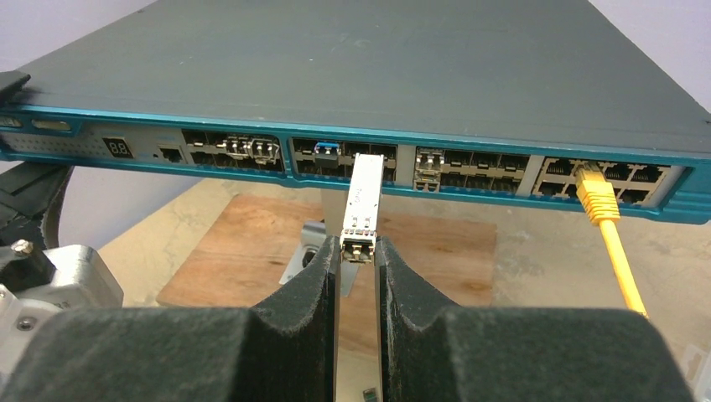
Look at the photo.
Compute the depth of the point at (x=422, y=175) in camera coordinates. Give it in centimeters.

~19.7 centimeters

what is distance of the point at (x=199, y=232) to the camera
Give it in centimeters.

~60.8 centimeters

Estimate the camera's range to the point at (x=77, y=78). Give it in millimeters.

~241 millimeters

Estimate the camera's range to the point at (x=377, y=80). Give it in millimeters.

~231 millimeters

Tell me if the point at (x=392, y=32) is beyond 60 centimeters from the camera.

no

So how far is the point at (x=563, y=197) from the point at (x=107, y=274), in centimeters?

~23.4 centimeters

